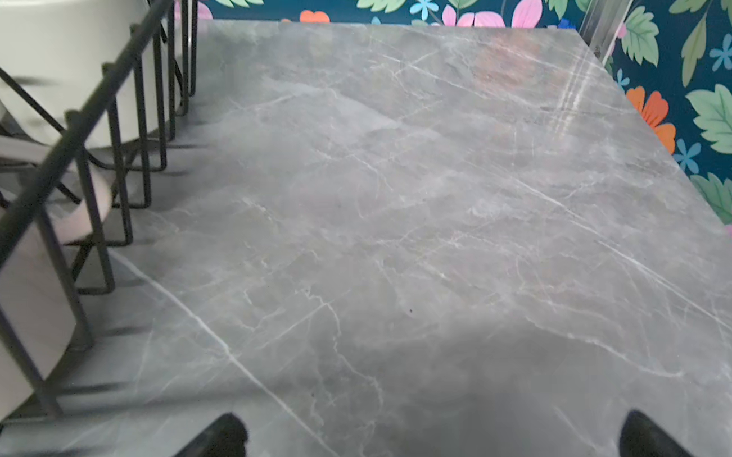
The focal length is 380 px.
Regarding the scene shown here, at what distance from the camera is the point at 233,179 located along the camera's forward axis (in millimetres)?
267

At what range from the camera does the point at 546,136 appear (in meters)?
0.297

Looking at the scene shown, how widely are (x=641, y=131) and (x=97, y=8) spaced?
0.389 metres

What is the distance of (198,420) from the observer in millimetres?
180

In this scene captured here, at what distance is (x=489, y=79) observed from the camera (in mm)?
348

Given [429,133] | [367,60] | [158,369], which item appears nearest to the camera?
[158,369]

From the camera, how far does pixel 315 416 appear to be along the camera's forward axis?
179mm

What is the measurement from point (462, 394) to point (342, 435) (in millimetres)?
58

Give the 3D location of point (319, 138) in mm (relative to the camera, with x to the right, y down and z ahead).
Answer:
(-32, -64, 292)

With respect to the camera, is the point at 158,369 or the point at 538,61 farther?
the point at 538,61

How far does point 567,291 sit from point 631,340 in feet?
0.132

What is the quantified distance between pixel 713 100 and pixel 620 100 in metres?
0.073

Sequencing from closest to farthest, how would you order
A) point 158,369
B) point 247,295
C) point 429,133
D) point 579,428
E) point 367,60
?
point 579,428 < point 158,369 < point 247,295 < point 429,133 < point 367,60

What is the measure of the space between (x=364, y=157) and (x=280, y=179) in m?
0.060

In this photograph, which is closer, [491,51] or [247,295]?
[247,295]

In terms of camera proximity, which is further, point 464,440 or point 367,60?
point 367,60

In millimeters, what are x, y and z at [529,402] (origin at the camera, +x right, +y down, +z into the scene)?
(80, 79, 176)

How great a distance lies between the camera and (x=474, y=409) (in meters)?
0.176

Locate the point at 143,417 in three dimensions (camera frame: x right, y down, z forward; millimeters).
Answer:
(-94, 76, 182)

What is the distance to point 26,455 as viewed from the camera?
0.578 ft

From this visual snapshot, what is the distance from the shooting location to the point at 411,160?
277 mm

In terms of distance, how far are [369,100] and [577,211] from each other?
187mm

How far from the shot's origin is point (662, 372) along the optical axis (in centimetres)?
18.0
